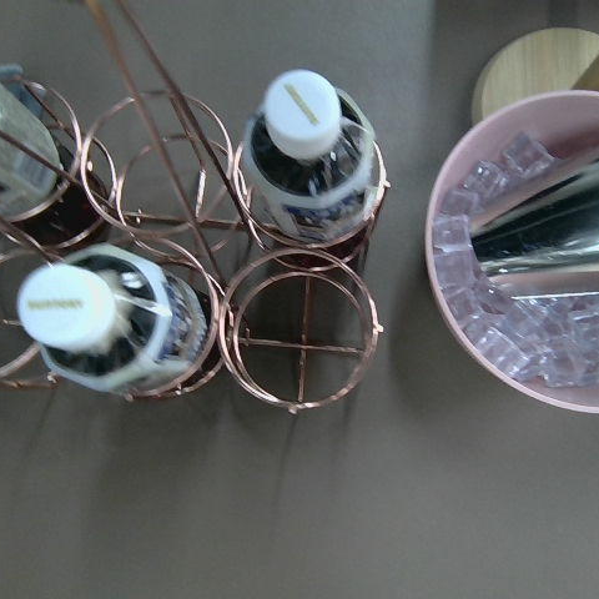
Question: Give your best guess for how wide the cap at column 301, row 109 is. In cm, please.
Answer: About 3.0cm

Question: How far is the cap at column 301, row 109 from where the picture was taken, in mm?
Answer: About 229mm

